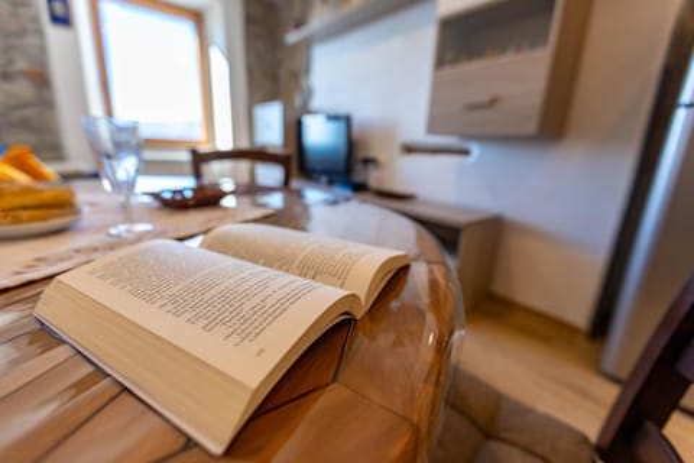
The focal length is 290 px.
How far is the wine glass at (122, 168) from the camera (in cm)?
55.4
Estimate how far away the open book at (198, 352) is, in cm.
23.8
